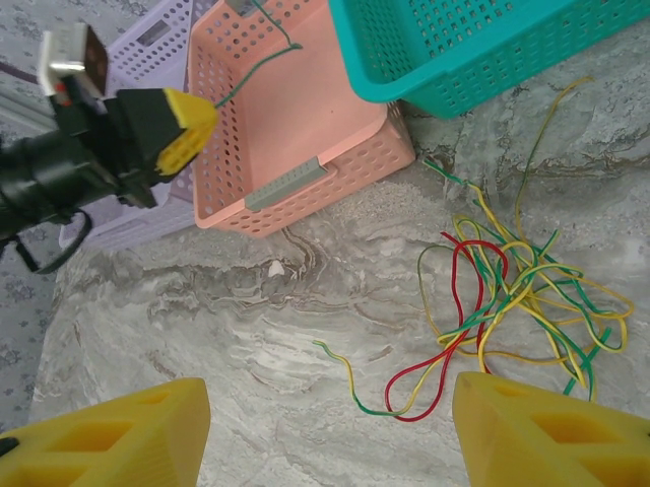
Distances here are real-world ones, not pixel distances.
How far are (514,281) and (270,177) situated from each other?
0.927 feet

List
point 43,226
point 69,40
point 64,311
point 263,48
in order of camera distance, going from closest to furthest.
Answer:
point 69,40
point 263,48
point 64,311
point 43,226

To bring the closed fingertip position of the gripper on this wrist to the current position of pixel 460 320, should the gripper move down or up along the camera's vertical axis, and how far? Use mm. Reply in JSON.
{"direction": "down", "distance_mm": 22}

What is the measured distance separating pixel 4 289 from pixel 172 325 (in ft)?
1.433

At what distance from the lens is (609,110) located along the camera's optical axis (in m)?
0.281

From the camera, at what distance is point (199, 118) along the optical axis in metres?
0.297

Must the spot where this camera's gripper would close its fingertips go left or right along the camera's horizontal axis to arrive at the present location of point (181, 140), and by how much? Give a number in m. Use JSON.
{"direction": "left", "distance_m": 0.108}

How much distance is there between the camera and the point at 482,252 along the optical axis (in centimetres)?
29.9

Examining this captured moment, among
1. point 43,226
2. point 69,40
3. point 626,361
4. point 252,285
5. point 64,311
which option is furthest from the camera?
point 43,226

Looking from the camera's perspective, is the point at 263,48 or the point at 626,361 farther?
the point at 263,48

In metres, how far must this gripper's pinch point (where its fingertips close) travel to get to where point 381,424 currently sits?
0.250

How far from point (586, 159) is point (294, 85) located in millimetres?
324

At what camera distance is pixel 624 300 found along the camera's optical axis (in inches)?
9.76

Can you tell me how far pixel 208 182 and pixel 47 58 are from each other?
16.5 centimetres

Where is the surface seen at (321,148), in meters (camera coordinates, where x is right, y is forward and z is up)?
(-0.005, 0.423, 0.102)

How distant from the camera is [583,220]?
0.272m

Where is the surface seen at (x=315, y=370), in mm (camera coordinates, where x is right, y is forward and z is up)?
(-10, 361, -116)

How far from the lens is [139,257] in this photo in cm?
57.5

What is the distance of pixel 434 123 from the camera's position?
0.358 m

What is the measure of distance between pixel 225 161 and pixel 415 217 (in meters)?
0.230

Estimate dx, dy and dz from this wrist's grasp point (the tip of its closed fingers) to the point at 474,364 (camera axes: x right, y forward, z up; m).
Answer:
(0.107, 0.194, -0.053)

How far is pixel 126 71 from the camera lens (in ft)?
2.198

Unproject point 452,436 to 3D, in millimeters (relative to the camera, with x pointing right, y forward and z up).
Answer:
(91, 283, -139)

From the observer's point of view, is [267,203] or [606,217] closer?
[606,217]

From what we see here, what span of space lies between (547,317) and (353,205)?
0.191 metres

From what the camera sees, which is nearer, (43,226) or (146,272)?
(146,272)

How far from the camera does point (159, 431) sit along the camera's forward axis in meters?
0.070
